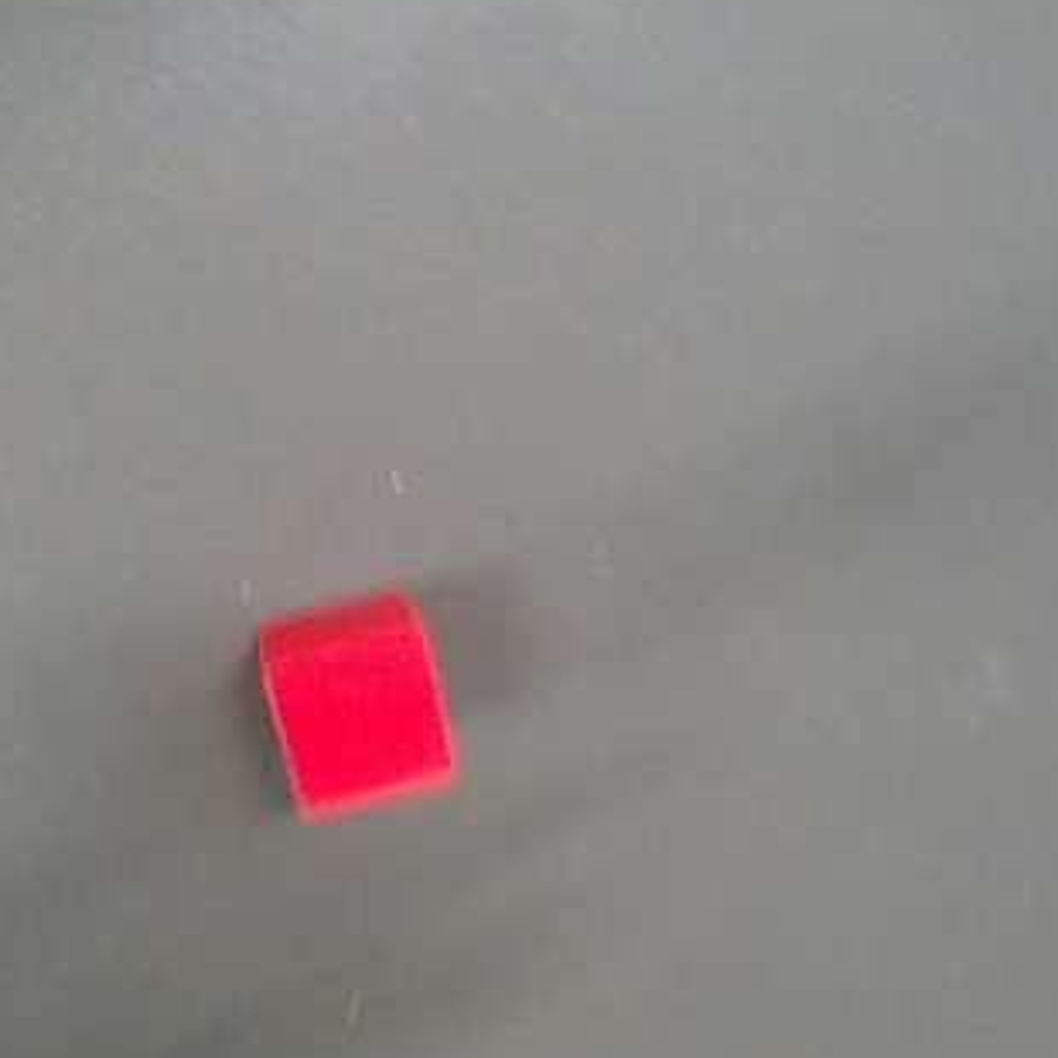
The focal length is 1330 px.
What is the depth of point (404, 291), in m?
0.286
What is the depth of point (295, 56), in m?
0.268
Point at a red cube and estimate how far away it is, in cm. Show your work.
Position in the image: (349, 684)
Edges: (332, 606), (380, 798)
Apparent size = √((380 − 332)² + (798 − 606)²) = 198 px
True size ≈ 4.4 cm
Depth = focal length × true size ÷ apparent size = 1330 × 4.4 ÷ 198 = 29.6 cm
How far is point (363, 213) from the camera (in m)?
0.280
